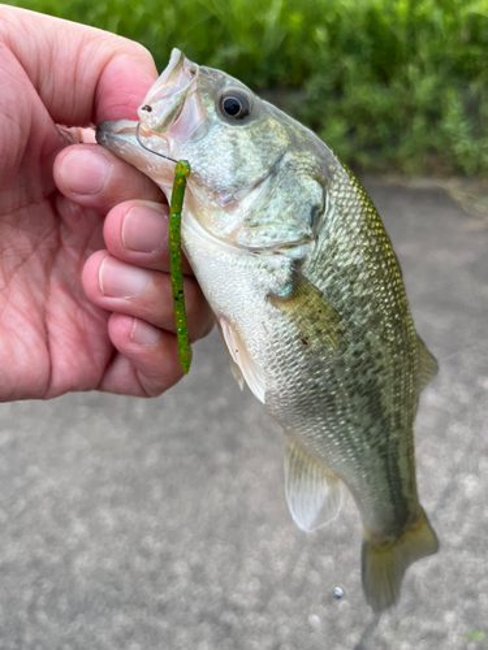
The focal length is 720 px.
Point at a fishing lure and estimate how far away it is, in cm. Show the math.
Pixel: (177, 252)
Edges: (138, 125), (185, 372)
Span in pixels = sqrt((185 - 138)^2 + (372 - 125)^2) = 251 px
Real span: about 9.0 cm
Depth = focal length * real span / span in pixels = 720 * 9.0 / 251 = 25.8 cm
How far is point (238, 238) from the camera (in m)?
0.28
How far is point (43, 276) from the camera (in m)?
0.35
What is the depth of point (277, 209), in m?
0.28
